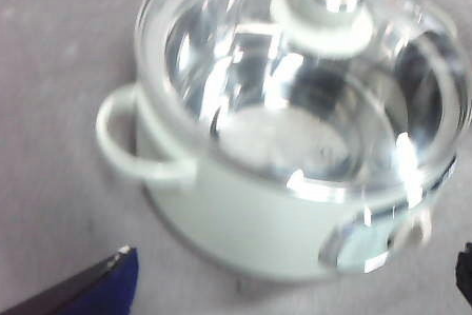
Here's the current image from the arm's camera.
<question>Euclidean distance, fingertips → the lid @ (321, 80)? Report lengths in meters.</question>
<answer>Something like 0.33 m.</answer>
